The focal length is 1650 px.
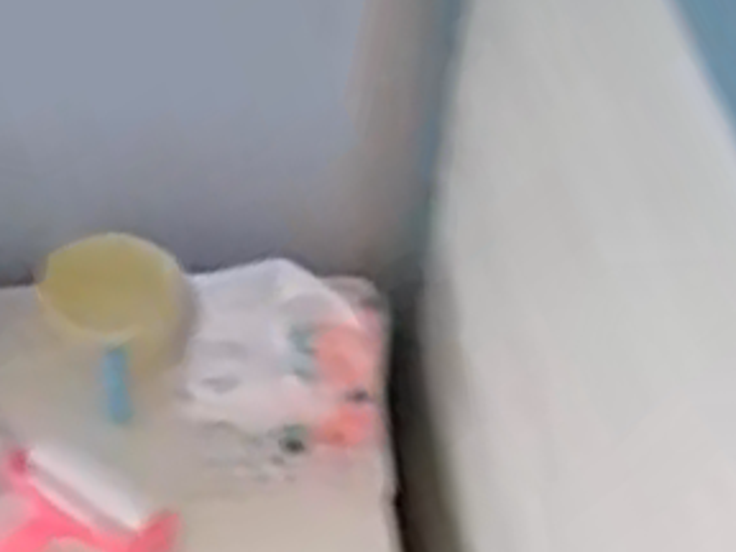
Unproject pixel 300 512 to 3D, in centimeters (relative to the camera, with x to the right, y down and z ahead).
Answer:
(-4.7, 16.1, 113.4)

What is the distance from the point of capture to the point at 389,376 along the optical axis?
1.156 meters

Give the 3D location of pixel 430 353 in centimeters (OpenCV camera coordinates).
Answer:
(4.3, 5.4, 115.7)

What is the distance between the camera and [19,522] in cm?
106.7

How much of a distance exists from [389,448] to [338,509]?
0.179ft

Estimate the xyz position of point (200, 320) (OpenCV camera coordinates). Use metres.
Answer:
(-0.113, 0.030, 1.111)

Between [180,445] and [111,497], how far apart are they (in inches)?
2.83

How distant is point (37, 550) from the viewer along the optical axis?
3.503ft

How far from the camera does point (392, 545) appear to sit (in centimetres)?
113.2

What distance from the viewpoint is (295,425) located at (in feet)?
3.697

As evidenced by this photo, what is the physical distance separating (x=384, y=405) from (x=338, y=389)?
35 millimetres

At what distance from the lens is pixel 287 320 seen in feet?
3.629

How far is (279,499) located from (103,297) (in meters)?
0.188

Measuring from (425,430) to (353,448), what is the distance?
0.053m

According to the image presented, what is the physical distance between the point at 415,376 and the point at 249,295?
13.9 cm

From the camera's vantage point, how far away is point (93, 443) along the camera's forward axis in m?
1.129

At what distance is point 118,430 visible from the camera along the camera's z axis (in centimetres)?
113.5

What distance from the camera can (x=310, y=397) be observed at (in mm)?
1121
